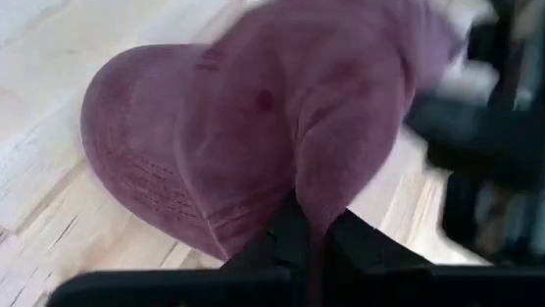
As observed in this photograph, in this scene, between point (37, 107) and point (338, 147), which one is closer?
point (338, 147)

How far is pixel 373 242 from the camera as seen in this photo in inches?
2.67

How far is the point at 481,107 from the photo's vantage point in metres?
0.103

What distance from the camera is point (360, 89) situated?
3.81 inches

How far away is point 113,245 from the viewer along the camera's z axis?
206mm

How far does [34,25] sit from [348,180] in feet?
0.792

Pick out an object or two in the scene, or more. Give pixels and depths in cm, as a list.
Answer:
- crown (319, 181): 9.1 cm

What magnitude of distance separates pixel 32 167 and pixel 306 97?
0.187m

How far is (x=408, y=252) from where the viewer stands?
0.212 feet

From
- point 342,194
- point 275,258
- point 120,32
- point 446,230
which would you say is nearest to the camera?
point 275,258

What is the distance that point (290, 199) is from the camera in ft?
0.308

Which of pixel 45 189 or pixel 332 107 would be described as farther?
pixel 45 189

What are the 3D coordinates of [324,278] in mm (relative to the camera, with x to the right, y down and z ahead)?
(14, 32, 83)

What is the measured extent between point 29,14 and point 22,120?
76 mm

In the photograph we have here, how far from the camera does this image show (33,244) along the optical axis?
19.1cm

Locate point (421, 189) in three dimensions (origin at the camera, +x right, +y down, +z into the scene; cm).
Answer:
(14.8, 3.6, 31.5)

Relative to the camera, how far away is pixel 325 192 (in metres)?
0.090
